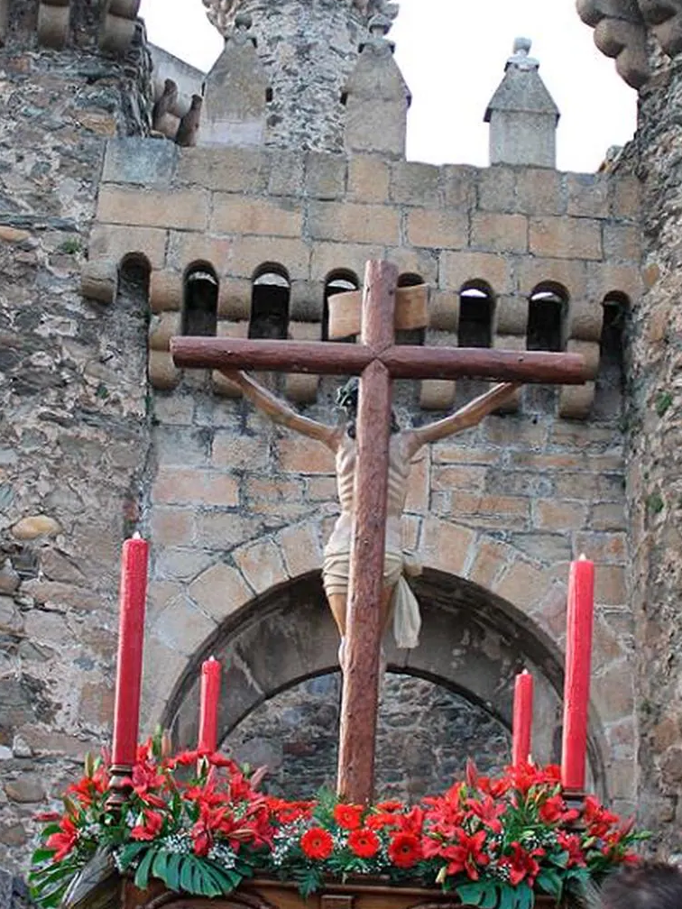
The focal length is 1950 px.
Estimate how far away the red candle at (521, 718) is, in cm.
687.1
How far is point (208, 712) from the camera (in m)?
7.469
